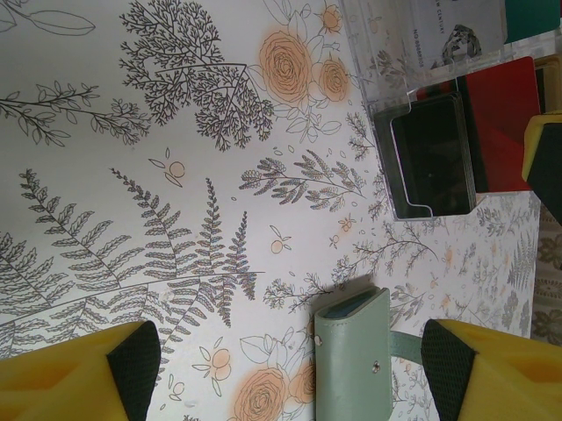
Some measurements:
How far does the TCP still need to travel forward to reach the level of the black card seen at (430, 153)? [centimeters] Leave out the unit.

16.5

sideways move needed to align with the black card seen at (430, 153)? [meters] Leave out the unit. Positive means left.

-0.101

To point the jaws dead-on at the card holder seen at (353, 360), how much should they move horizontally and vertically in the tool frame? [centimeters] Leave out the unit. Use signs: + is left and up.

[-4.3, -11.2]

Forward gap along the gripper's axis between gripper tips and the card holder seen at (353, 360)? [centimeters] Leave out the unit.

8.7

